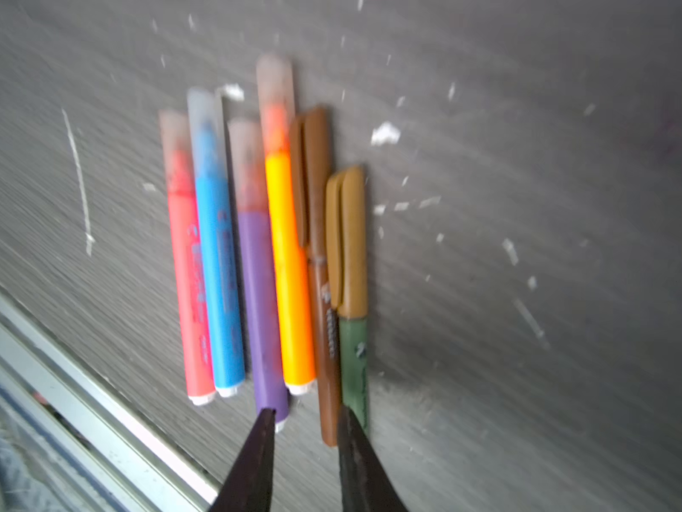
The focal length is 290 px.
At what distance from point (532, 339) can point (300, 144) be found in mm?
116

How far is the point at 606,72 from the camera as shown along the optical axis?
0.352 ft

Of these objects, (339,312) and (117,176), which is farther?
(117,176)

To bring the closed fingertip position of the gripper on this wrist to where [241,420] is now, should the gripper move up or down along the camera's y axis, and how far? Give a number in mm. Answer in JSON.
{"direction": "down", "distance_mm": 31}

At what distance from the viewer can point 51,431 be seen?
17.5cm

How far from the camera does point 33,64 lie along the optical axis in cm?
15.0

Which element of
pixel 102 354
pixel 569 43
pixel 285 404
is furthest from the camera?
pixel 102 354

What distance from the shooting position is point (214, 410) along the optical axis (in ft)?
0.494

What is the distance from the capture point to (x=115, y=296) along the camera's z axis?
156 millimetres

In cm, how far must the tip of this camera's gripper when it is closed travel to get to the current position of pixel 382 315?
5.3

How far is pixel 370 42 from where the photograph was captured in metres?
0.118

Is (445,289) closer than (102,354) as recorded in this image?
Yes

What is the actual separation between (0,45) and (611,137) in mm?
315

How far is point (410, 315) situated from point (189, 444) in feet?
0.471

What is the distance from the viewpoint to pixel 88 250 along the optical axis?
0.157 meters

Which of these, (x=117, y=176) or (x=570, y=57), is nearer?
(x=570, y=57)

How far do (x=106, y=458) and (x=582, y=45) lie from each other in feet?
1.007

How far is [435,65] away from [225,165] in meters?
0.095

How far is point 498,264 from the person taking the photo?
0.119 m

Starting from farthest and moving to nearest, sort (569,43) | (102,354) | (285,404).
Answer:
1. (102,354)
2. (285,404)
3. (569,43)

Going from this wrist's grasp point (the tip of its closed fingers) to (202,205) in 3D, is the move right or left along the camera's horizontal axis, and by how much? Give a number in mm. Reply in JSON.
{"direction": "left", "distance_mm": 52}

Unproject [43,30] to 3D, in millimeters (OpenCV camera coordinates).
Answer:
(-170, -122, 147)

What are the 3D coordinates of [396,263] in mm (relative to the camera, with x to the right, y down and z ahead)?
(23, 3, 126)

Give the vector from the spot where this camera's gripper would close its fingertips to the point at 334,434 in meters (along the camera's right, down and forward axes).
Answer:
(0.008, 0.025, 0.037)

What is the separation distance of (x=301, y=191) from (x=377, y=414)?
3.92 inches

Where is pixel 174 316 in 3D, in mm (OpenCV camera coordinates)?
(-93, 31, 150)

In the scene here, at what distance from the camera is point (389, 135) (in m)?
0.121
